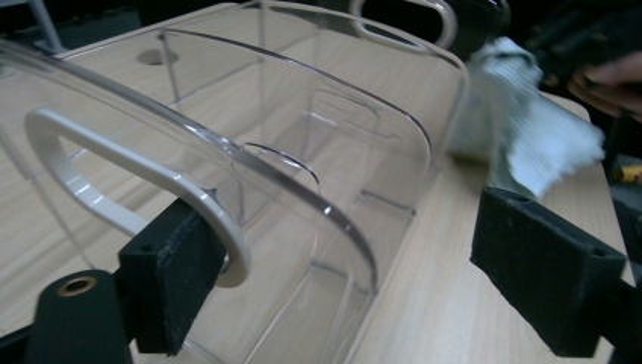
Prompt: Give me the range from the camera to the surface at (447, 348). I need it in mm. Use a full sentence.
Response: The surface at (447, 348) has a depth from the camera of 186 millimeters.

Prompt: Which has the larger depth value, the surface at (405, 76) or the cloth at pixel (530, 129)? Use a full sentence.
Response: As for the surface at (405, 76) and the cloth at pixel (530, 129), the farther away is the surface at (405, 76).

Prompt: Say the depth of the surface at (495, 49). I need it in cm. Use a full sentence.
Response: The z-distance from the camera to the surface at (495, 49) is 23.7 centimeters.

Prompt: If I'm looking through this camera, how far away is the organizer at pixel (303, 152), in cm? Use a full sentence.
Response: The camera sees the organizer at pixel (303, 152) at a depth of 30.2 centimeters.

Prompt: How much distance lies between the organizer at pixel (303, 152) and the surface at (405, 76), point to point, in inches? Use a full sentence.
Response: The estimated distance from the surface at (405, 76) to the organizer at pixel (303, 152) is 8.8 inches.

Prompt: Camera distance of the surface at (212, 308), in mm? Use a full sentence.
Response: Relative to the camera, the surface at (212, 308) sits at a depth of 189 millimeters.

